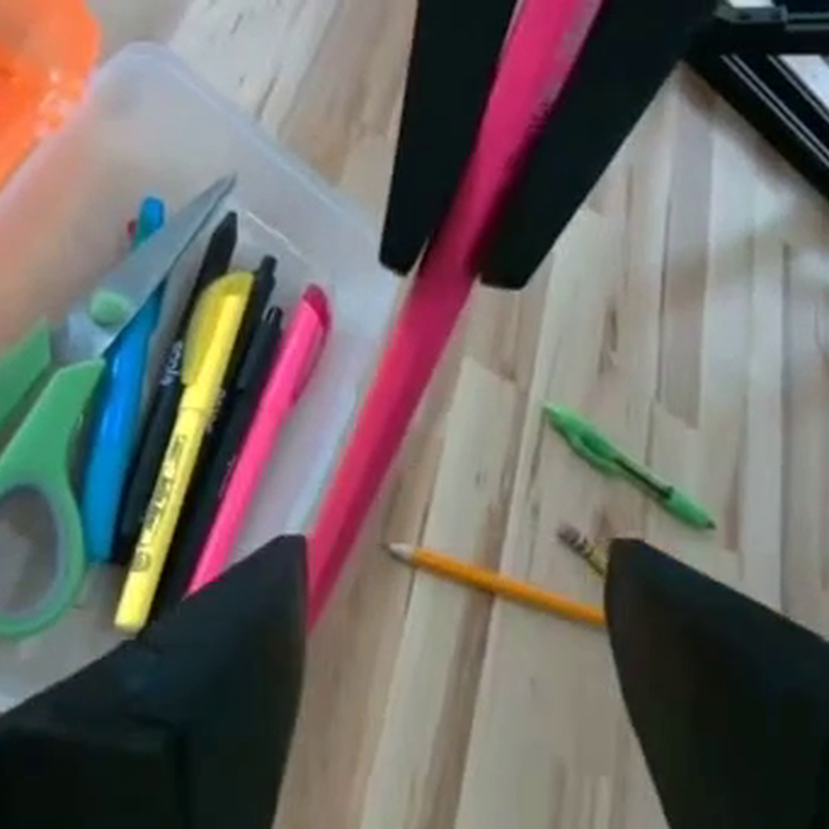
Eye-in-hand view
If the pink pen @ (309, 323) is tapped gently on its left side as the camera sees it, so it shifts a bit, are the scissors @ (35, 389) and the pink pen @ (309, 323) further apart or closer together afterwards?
further apart
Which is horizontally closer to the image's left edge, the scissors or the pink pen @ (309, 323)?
the scissors
